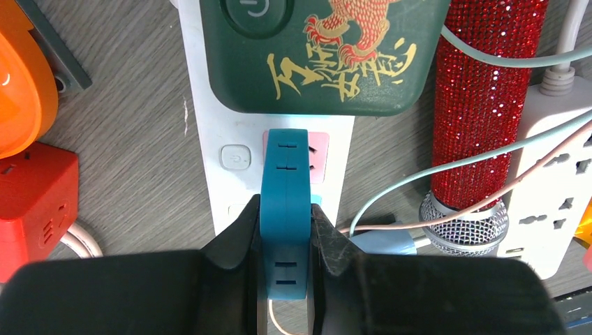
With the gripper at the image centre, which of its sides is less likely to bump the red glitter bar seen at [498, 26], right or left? Left
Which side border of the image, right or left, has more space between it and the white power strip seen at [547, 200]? Left
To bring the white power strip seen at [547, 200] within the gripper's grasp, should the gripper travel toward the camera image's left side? No
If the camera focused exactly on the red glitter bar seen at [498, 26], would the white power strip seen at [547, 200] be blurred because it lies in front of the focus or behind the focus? Behind the focus
